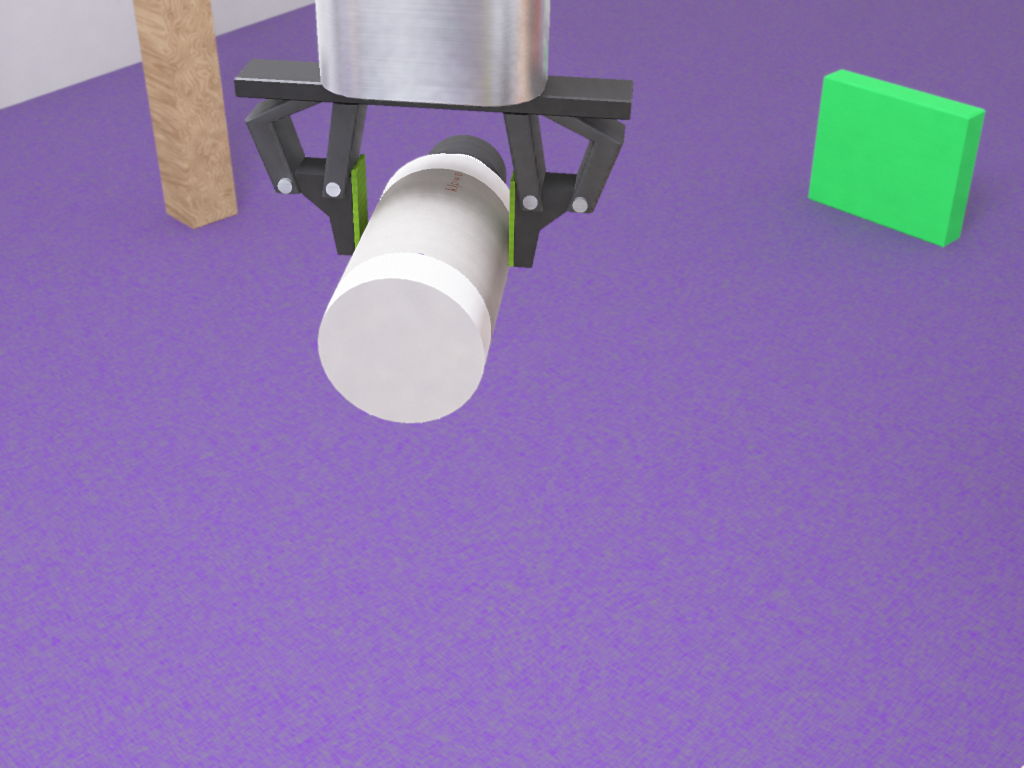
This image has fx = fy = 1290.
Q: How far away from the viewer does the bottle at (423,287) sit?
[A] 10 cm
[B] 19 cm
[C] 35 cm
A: [C] 35 cm
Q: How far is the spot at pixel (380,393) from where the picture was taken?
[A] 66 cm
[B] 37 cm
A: [B] 37 cm
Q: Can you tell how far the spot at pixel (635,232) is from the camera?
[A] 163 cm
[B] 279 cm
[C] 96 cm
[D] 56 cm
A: [B] 279 cm
